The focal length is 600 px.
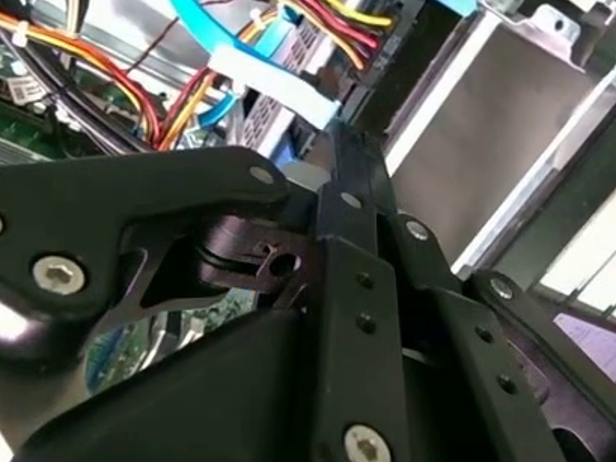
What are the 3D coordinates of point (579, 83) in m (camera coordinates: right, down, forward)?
(0.099, -0.054, 0.214)

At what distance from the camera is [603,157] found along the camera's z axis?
189mm

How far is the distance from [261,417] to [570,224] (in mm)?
161

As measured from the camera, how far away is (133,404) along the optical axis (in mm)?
66

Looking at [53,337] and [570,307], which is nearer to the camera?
[53,337]

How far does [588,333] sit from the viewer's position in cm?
46.7

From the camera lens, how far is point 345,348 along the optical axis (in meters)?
0.08

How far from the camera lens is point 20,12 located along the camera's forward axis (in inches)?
8.48

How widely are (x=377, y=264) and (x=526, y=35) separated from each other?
0.452 feet

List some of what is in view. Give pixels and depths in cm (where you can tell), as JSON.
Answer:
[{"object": "blue flat cable", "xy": [195, 14]}, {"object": "cage wall", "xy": [487, 128], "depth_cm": 26.8}]

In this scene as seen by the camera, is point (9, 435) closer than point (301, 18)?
Yes

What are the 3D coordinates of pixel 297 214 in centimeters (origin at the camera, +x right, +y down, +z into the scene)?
(-0.2, -0.3, 12.1)

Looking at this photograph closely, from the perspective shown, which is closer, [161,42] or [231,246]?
[231,246]

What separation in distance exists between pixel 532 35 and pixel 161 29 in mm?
201

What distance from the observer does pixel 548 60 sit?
24.0 cm

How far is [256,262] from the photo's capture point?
114 millimetres

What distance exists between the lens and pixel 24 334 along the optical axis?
0.224 feet

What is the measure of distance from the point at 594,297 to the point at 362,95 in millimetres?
354
